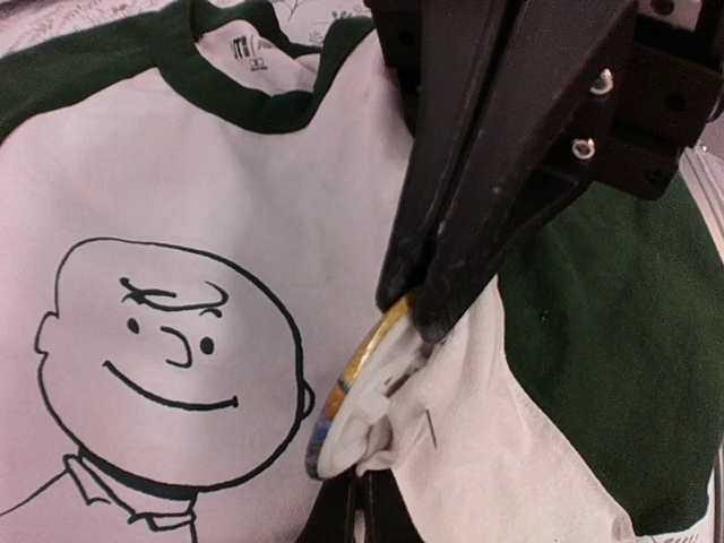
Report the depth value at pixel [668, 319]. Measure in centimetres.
13.5
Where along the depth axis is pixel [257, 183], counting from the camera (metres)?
0.143
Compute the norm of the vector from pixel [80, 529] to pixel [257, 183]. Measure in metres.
0.138
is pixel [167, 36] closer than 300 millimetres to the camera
Yes.
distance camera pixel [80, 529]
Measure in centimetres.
7.7
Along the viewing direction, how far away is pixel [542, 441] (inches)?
4.4
